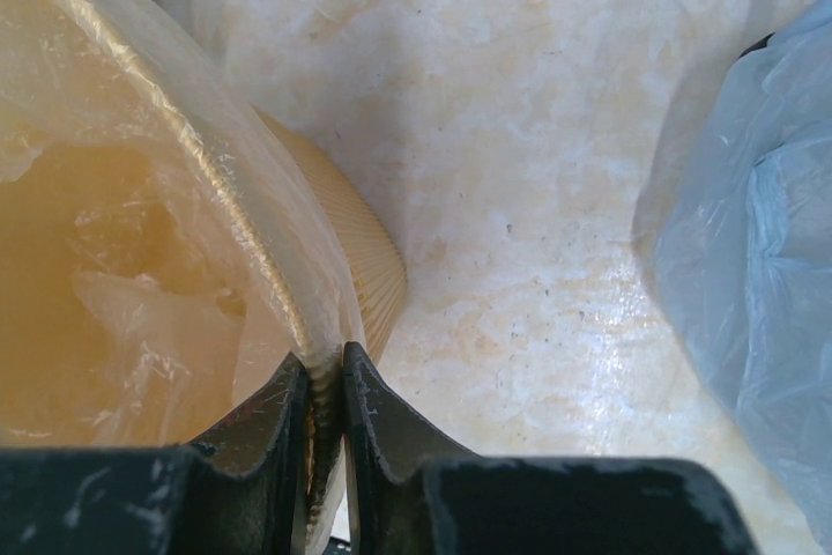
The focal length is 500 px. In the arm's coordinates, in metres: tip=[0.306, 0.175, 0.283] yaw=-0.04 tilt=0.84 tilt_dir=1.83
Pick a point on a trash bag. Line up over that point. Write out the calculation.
Trash bag: pixel (744, 242)
Going straight down, the gripper lands at: (440, 282)
Error right in the image ≈ 0.191 m
Error up in the image ≈ 0.035 m
Image right, in the arm's axes = (cos(yaw), sin(yaw)) = (cos(-0.04), sin(-0.04)) = (0.999, -0.040)
Image up, in the arm's axes = (-sin(yaw), cos(yaw)) = (0.040, 0.999)
Move = error right * image right + error up * image up = 0.191 * (0.999, -0.040) + 0.035 * (0.040, 0.999) = (0.192, 0.027) m
Target = tip + move = (0.306, 0.175) + (0.192, 0.027) = (0.498, 0.202) m
Length of the move = sqrt(0.192^2 + 0.027^2) = 0.194 m
Already lined up (within 0.02 m)? 0.194 >= 0.02, so no
